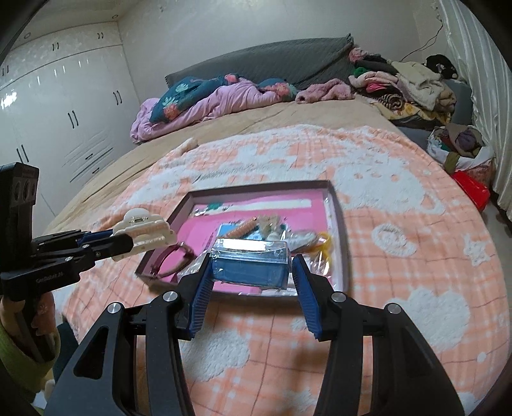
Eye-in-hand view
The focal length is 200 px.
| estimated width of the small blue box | 1.0 in. |
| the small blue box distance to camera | 3.8 in. |
